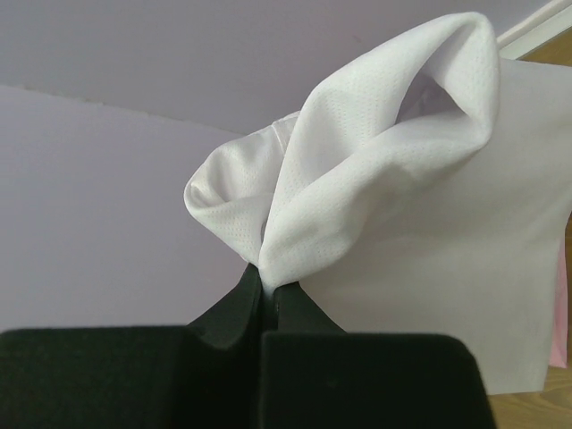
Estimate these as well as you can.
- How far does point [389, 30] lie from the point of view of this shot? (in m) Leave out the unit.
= 0.346
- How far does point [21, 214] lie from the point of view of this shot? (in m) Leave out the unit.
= 0.338
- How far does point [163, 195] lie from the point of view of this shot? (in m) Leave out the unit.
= 0.422
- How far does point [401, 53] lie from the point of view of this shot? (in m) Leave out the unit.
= 0.096
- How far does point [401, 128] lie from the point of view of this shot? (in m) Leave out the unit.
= 0.111
